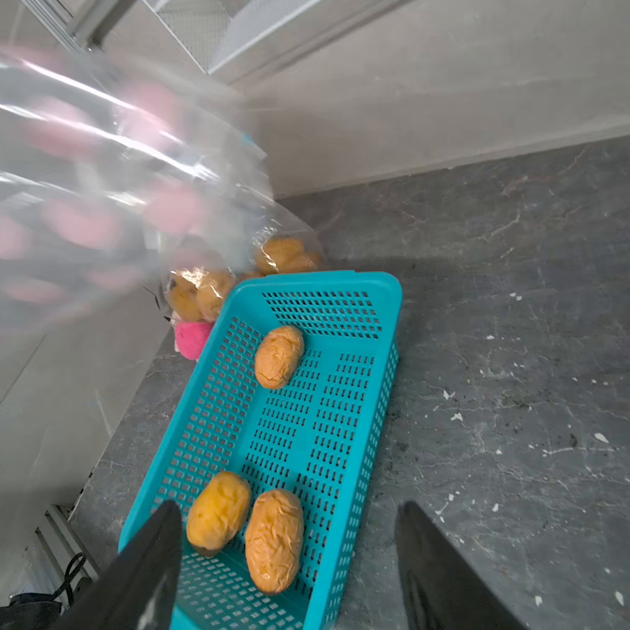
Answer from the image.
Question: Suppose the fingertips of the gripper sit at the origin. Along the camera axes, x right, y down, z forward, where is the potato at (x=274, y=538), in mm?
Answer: (-19, 161, 263)

